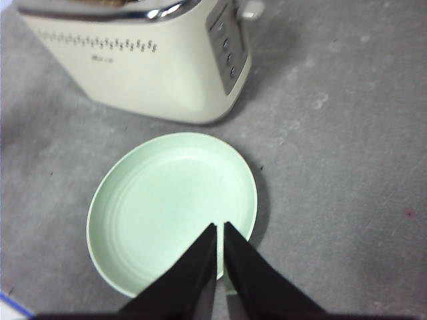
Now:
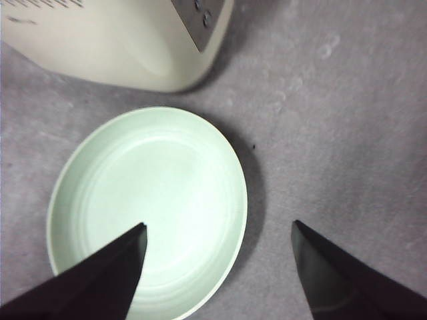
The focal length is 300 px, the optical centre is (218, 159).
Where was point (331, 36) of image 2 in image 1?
[321, 94]
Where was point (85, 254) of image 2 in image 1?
[114, 245]
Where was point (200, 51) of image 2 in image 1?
[226, 95]
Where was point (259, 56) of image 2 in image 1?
[268, 104]
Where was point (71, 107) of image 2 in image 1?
[112, 132]
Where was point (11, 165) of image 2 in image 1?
[53, 173]
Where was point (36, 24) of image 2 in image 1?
[113, 62]
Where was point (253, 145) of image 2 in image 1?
[261, 167]
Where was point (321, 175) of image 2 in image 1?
[314, 190]
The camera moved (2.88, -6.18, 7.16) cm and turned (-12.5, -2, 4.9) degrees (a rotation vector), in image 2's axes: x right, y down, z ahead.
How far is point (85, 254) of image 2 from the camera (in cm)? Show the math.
Match in image 1: (114, 245)
Lens distortion: small
Without the rotation = (114, 245) rotated by (12.5, 2, -4.9) degrees = (134, 184)
Parallax in y = 184 - 254 = -70 px
Pixels from centre = 184 - 159 = 25 px
Depth = (focal length · move down - pixels from centre · move ahead) / parallax = (300 · (-6.18) - 25 · 7.16) / (-70) = (-1854 - 179) / (-70) = -2033 / (-70) = 29.0 cm
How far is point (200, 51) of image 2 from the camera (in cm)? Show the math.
Match in image 1: (226, 95)
Lens distortion: small
Without the rotation = (226, 95) rotated by (12.5, 2, -4.9) degrees = (229, 21)
Parallax in y = 21 - 51 = -30 px
Pixels from centre = 21 - 159 = -138 px
Depth = (focal length · move down - pixels from centre · move ahead) / parallax = (300 · (-6.18) - (-138) · 7.16) / (-30) = (-1854 - (-988.08)) / (-30) = -865.92 / (-30) = 28.9 cm
